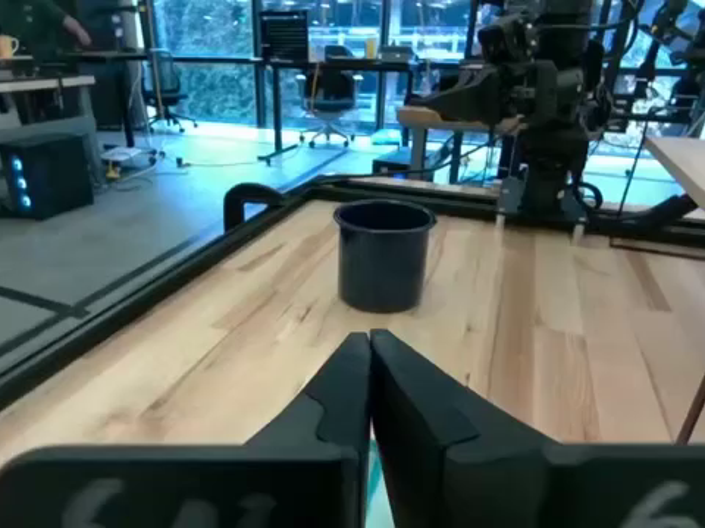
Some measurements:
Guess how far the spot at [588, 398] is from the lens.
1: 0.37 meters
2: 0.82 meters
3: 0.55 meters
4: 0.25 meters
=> 1
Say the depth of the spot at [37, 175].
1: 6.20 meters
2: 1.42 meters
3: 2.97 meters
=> 3
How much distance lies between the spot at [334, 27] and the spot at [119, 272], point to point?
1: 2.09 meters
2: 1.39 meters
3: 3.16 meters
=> 3
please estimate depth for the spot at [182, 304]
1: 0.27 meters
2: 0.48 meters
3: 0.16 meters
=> 2
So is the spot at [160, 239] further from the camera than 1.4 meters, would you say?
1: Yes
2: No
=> 1
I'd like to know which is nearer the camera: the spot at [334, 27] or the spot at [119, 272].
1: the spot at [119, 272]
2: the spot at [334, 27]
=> 1
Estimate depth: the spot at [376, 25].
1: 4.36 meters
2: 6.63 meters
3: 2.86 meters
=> 1
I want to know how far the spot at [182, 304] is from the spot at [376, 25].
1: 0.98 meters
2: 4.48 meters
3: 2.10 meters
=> 2
